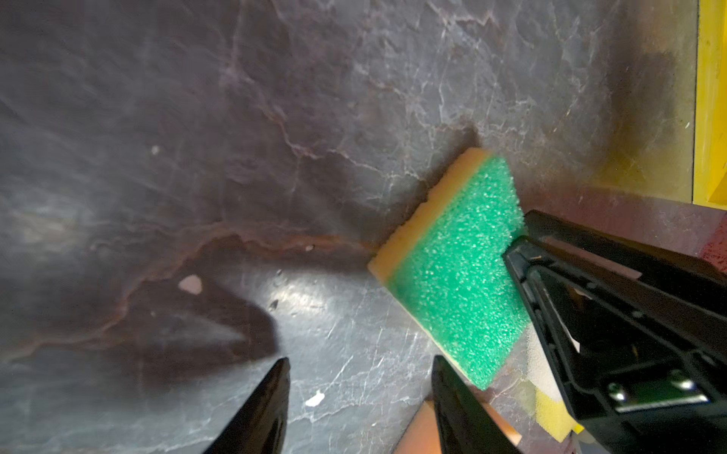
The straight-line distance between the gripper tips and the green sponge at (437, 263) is 5.0 cm.
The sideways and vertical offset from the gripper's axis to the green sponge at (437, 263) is 3.3 cm to the right and 2.7 cm up.
